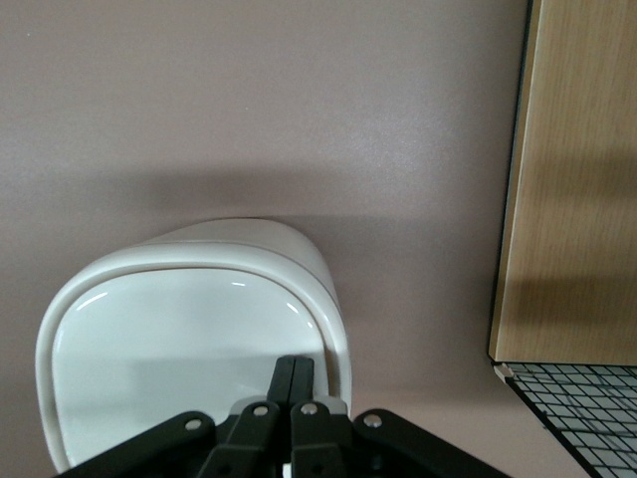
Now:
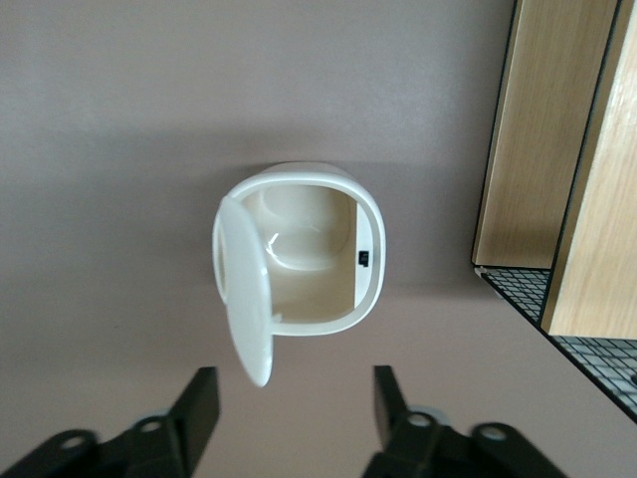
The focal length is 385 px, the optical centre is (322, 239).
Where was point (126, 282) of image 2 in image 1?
out of view
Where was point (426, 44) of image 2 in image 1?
[408, 51]
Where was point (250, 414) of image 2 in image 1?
out of view
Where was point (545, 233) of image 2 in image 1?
[595, 315]
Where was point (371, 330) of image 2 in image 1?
hidden
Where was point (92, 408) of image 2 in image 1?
out of view
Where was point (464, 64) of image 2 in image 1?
[463, 78]
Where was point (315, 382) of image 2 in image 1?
out of view
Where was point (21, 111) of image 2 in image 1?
out of view
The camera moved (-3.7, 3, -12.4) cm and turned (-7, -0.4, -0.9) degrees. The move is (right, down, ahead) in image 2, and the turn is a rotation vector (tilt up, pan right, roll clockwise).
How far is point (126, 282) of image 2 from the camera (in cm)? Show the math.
Match in image 1: out of view, so can't triangulate
Estimated depth ≈ 44.5 cm
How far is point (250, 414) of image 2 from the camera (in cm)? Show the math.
Match in image 1: out of view, so can't triangulate
Estimated depth ≈ 50.2 cm
